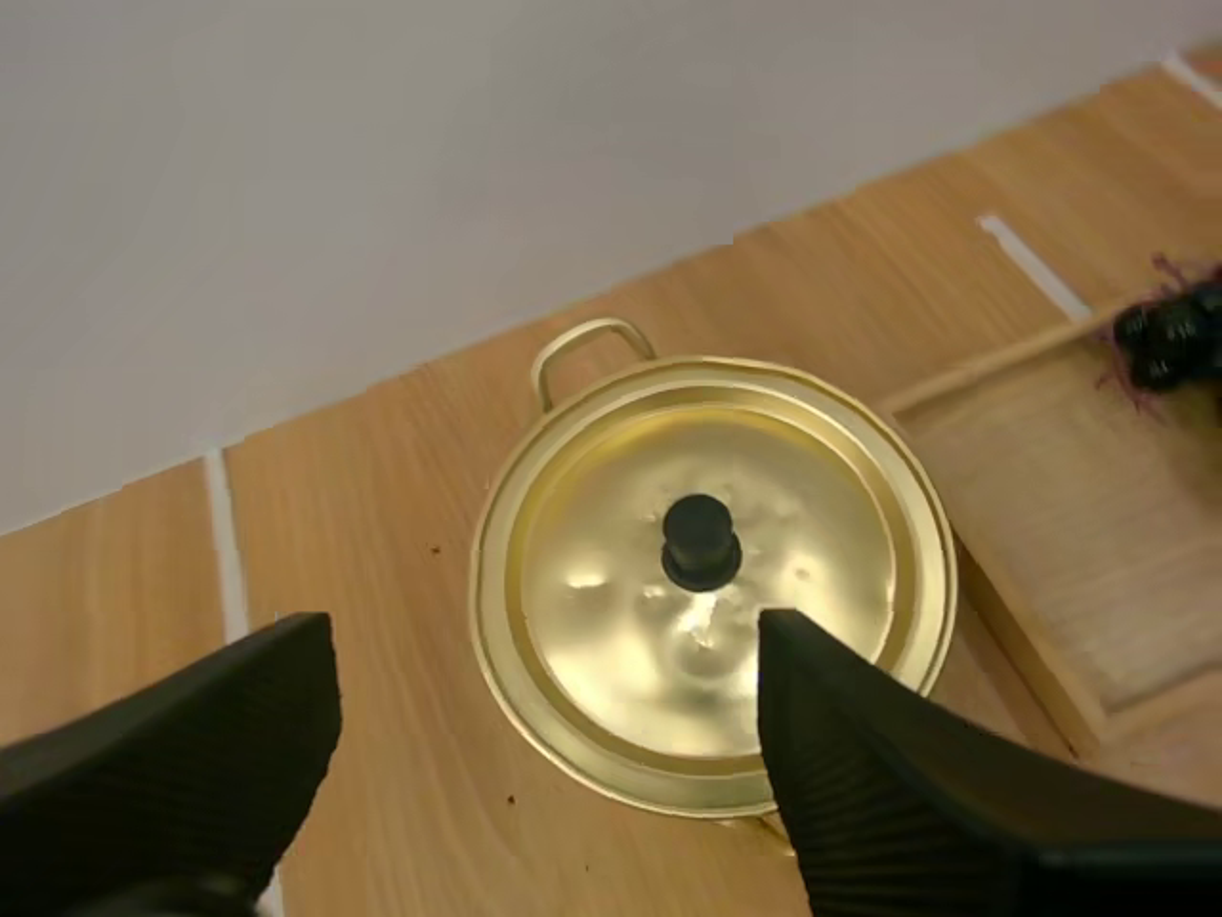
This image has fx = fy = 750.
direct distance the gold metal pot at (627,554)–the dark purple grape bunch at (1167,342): 25 cm
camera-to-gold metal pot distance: 27 cm
